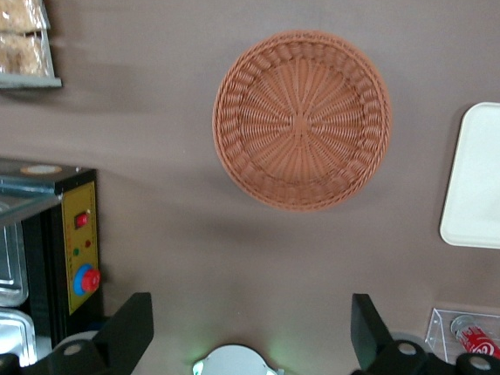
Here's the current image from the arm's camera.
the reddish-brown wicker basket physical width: 28.8 cm
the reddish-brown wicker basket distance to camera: 59.3 cm
